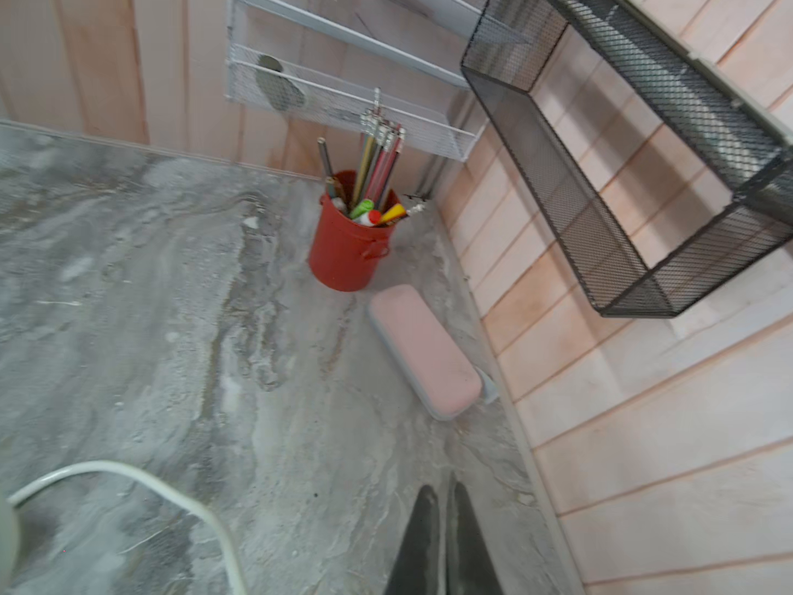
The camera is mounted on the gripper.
Query: Teleop check — nudging the hand 0.18 m forward, would it still be short of the pink case at [438, 368]?
A. Yes
B. No
Result: A. Yes
Query: What is the lateral distance, with direction, from the gripper tips to the red pencil bucket at [351, 248]?
A. 0.11 m to the right
B. 0.11 m to the left
Result: B. 0.11 m to the left
Query: Side offset from my fingertips to the pink case at [438, 368]? Round it.
Result: 0.01 m to the left
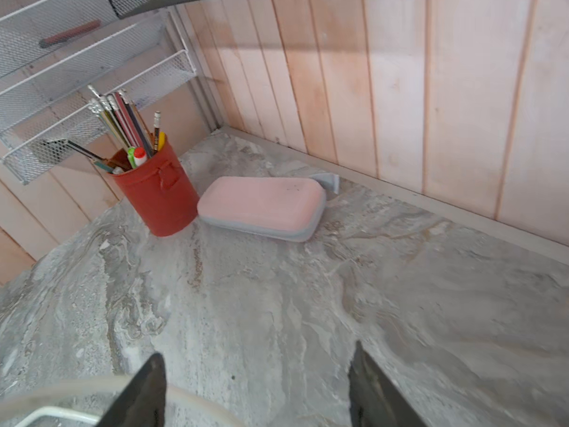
Query: Teleop check — nudging the hand 0.6 m forward, would it still be short of the red pencil cup at [157, 187]?
A. Yes
B. No
Result: B. No
Query: What is the lateral distance, with direction, from the gripper tips to the red pencil cup at [157, 187]?
A. 0.14 m to the right
B. 0.14 m to the left
Result: B. 0.14 m to the left
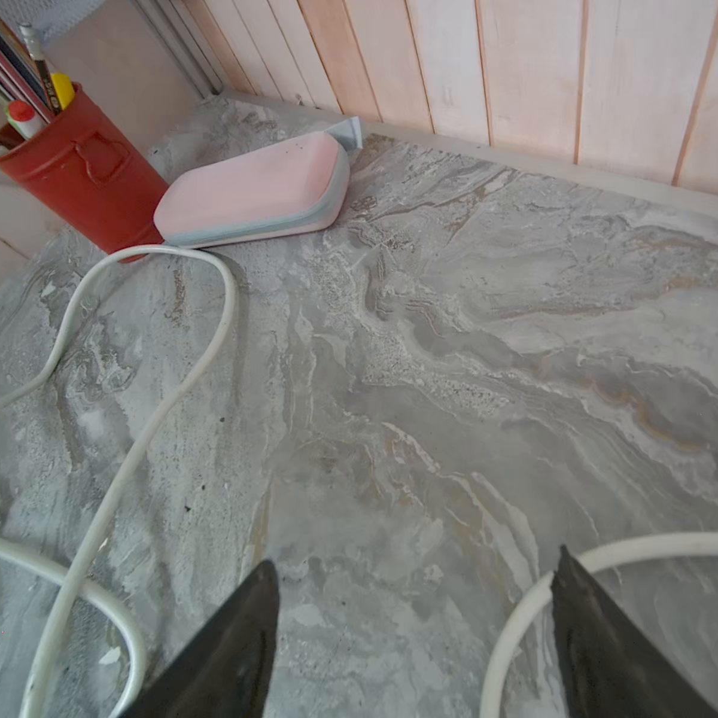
Query: Teleop check — nudging the hand 0.62 m forward, would it still be short of the pink case at [276, 190]?
A. No
B. Yes
Result: A. No
Query: What is the lateral distance, with direction, from the gripper tips to the pink case at [276, 190]?
A. 0.11 m to the right
B. 0.11 m to the left
Result: B. 0.11 m to the left
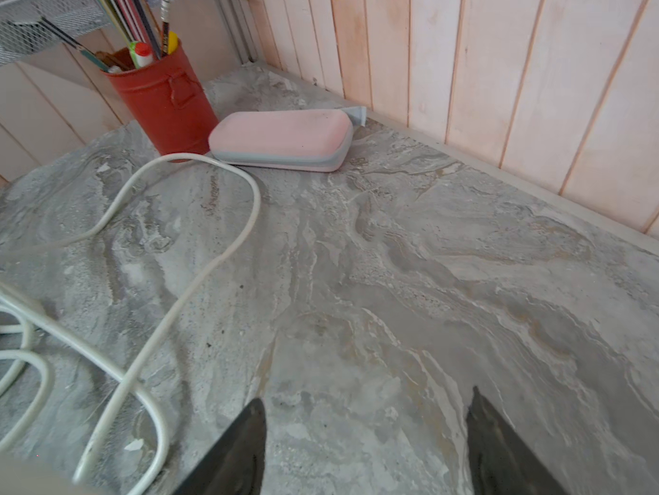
Query: Teleop check — nudging the hand 0.5 m forward, would it still be short of the pink case at [284, 138]?
A. Yes
B. No
Result: B. No
Query: What is the lateral distance, with direction, from the gripper tips to the pink case at [284, 138]?
A. 0.10 m to the right
B. 0.10 m to the left
Result: B. 0.10 m to the left
